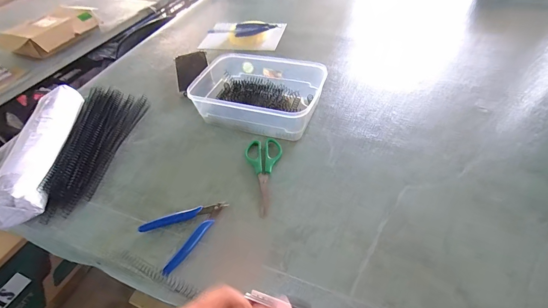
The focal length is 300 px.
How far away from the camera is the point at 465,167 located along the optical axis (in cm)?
45.5

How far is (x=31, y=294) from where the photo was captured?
1.051 m

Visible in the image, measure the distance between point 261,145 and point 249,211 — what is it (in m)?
0.135

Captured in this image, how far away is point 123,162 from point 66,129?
152 millimetres

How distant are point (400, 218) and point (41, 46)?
4.477 ft

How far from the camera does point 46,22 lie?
1255 millimetres

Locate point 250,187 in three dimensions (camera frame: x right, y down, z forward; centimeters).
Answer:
(-3.7, 5.2, 46.9)

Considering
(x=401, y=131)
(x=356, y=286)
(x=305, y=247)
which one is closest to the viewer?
(x=356, y=286)

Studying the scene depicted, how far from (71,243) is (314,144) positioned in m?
0.399

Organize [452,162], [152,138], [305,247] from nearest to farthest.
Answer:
[305,247], [452,162], [152,138]

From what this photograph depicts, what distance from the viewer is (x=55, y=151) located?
0.526 metres

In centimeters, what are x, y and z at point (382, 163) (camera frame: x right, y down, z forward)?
(17.2, 1.5, 47.7)

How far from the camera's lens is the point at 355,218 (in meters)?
0.415

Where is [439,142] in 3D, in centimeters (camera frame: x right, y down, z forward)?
(27.2, -1.9, 49.7)

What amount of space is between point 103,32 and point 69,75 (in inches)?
9.49

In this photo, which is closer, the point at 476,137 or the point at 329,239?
the point at 329,239

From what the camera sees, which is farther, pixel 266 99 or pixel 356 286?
pixel 266 99

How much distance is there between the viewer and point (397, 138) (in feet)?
1.689

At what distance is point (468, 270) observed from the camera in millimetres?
353

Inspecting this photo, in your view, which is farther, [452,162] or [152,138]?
[152,138]

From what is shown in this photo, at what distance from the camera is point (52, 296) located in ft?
3.662

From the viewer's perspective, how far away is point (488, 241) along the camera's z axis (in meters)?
0.372

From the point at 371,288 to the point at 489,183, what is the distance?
238 millimetres
